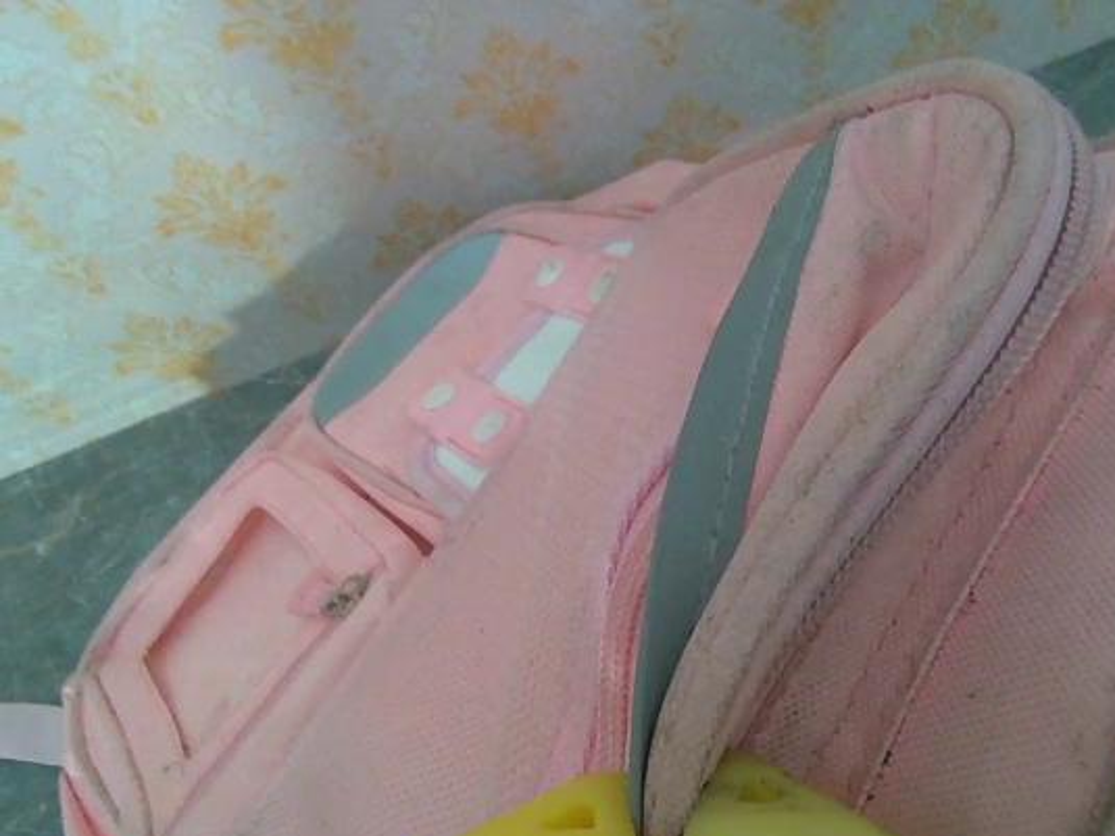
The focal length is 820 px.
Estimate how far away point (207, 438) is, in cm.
43.6
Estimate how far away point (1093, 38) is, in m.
0.45
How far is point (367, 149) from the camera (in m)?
0.36
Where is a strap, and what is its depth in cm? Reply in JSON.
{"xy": [34, 728], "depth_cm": 37.8}
